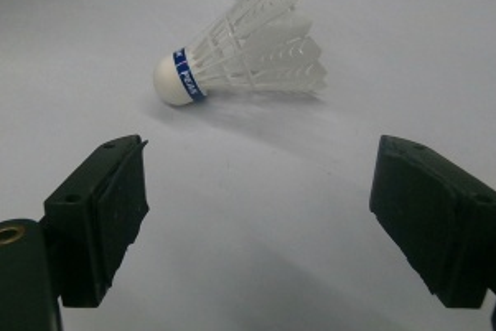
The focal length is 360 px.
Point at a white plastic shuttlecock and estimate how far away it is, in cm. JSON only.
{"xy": [256, 51], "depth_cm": 15.3}
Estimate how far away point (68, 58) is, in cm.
22.0
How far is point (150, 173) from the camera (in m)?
0.159
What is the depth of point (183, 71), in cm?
16.4
